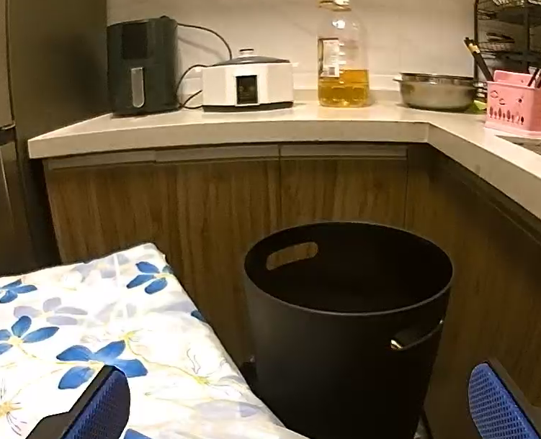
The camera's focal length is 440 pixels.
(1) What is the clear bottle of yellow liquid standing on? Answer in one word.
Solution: Counter
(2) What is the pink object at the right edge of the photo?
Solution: A pink plastic basket
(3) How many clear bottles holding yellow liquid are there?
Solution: There is one clear bottle holding yellow liquid.
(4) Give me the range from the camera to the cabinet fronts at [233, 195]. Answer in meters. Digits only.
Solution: 1.02
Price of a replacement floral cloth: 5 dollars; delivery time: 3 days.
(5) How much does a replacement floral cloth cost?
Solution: 5 dollars
